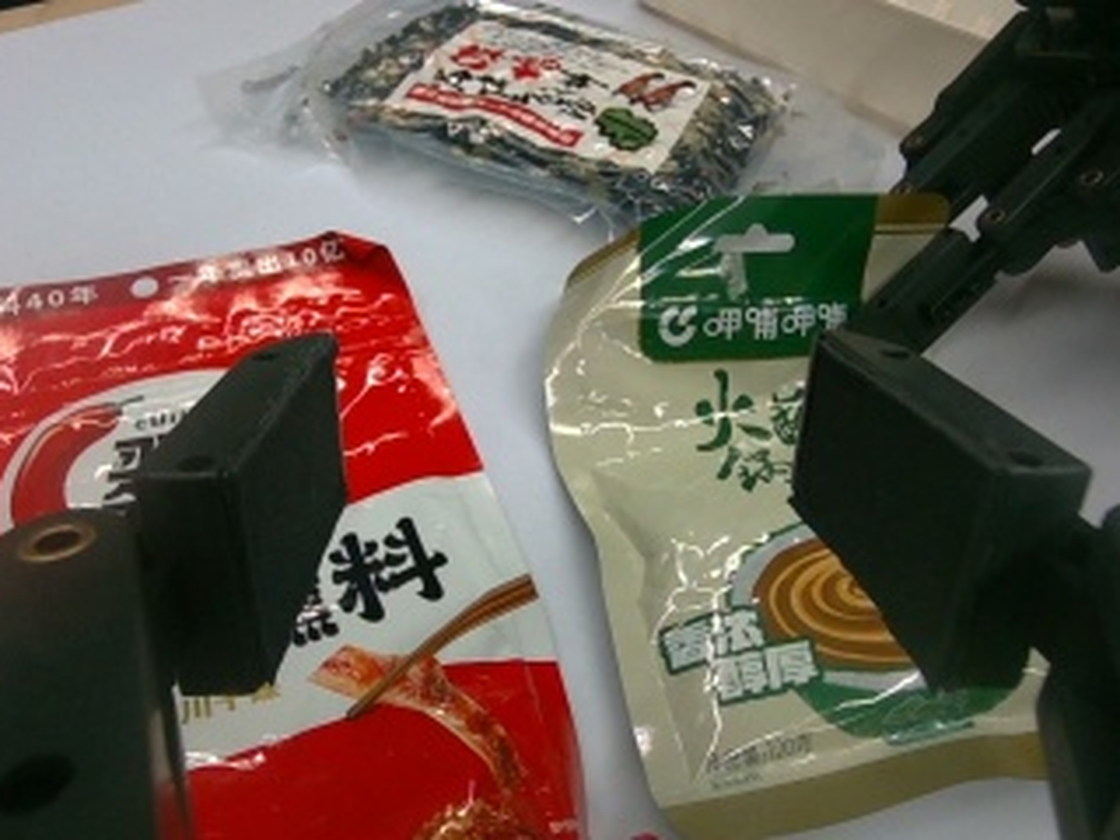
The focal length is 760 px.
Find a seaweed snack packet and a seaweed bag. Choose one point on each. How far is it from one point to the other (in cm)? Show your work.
Seaweed snack packet: at (617, 127), depth ≈ 31.2 cm
Seaweed bag: at (796, 733), depth ≈ 16.0 cm
Offset in the image plane ≈ 18.8 cm
Depth offset = 31.2 - 16.0 = 15.2 cm
Distance = sqrt(offset in the image plane^2 + depth offset^2) = sqrt(18.8^2 + 15.2^2) = 24.2 cm
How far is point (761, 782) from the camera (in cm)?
15.5
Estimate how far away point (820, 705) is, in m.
0.16
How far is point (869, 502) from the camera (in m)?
0.09
